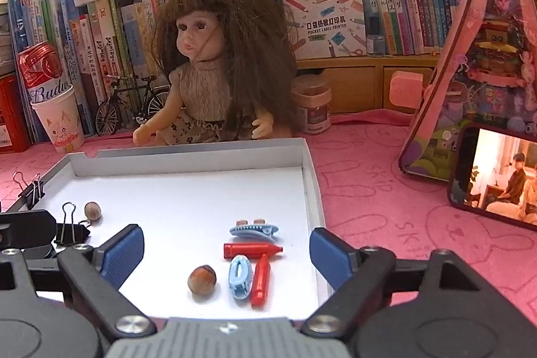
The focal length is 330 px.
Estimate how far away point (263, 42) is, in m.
0.36
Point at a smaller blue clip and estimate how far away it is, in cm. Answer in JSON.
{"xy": [239, 271], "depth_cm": 22.5}
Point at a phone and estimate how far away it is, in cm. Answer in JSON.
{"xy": [494, 189], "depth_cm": 22.6}
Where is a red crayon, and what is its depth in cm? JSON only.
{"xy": [251, 251], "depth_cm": 24.3}
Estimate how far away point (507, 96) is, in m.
0.23
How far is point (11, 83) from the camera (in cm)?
50.7
